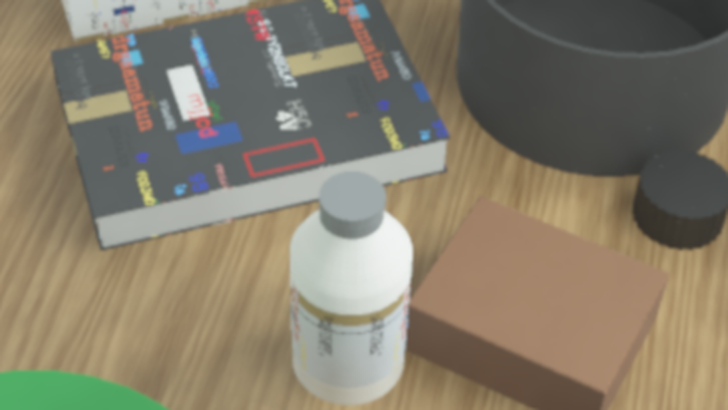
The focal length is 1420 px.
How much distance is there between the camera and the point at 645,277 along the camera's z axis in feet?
2.371

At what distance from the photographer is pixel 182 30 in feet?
2.806

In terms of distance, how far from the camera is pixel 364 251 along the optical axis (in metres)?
0.643

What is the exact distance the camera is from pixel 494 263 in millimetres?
726

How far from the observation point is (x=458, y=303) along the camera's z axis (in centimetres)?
70.9

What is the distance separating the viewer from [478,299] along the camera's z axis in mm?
711

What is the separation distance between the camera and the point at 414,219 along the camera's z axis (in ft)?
2.613

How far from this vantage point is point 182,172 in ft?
2.554
